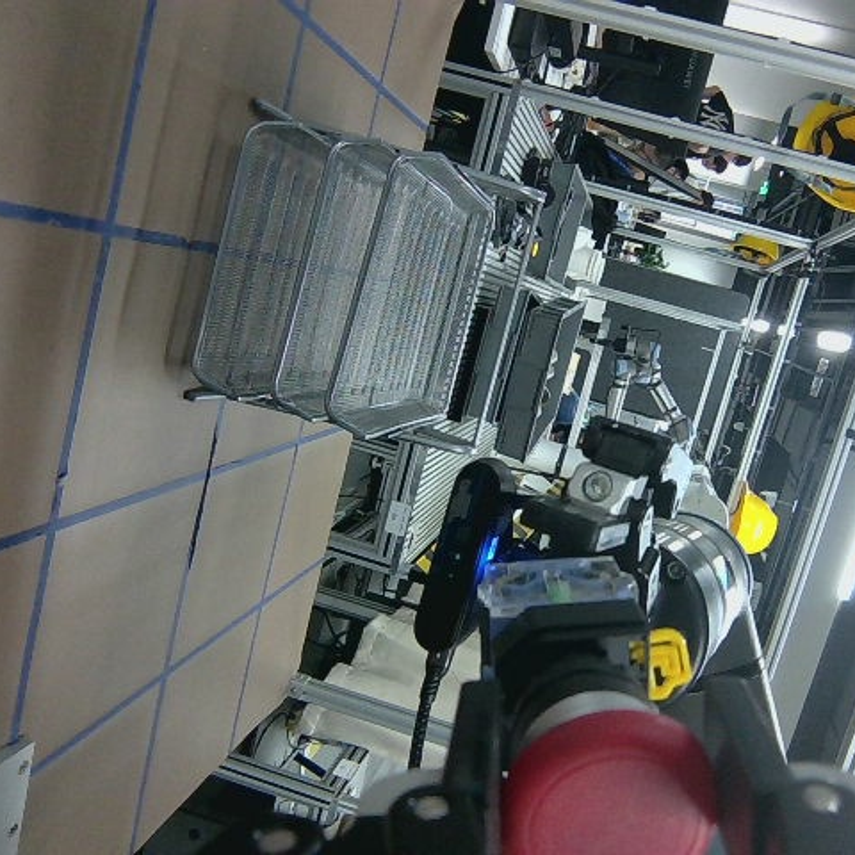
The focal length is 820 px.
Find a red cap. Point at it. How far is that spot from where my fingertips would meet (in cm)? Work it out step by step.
Where the fingertips would meet: pixel (599, 726), depth ≈ 16.0 cm
Red cap: pixel (615, 782), depth ≈ 13.2 cm
Ahead = object depth - fingertip depth = 13.2 - 16.0 = -2.8 cm
Right of the fingertips ≈ 0.0 cm
Down from the fingertips ≈ -0.1 cm
Distance = √(ahead² + right² + down²) = √((-2.8)² + 0.0² + (-0.1)²) = 2.8 cm
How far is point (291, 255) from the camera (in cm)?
84.1
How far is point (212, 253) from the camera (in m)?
0.769
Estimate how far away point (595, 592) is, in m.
0.187
